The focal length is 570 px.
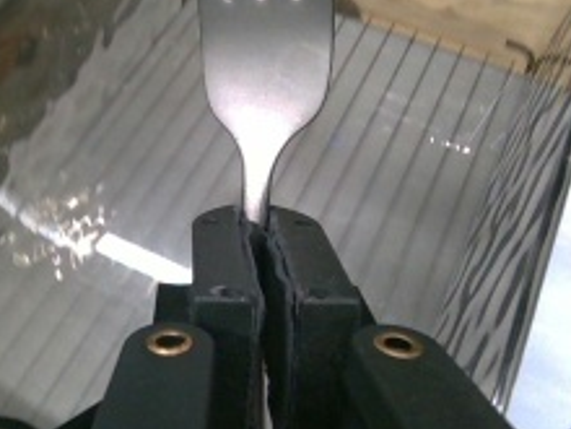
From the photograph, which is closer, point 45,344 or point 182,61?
point 45,344

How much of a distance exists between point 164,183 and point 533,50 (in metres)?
0.159

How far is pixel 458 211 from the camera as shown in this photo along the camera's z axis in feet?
0.706

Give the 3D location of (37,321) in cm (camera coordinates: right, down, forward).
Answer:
(-8.5, 3.7, 18.3)

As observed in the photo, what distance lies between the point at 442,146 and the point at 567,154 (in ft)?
0.283

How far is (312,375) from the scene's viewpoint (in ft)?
0.248

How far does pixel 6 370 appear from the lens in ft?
0.574

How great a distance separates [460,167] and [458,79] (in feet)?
0.140

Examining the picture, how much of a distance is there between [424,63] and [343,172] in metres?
0.065

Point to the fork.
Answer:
[263,42]

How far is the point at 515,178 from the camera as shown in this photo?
18.5 cm

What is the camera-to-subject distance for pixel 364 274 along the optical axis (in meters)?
0.201

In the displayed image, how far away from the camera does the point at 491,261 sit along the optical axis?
0.534ft

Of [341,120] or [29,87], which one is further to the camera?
[341,120]

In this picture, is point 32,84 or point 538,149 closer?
point 538,149

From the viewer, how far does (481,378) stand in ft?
0.408

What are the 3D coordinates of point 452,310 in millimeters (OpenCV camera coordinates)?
(50, 29, 182)

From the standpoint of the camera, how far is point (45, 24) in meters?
0.191
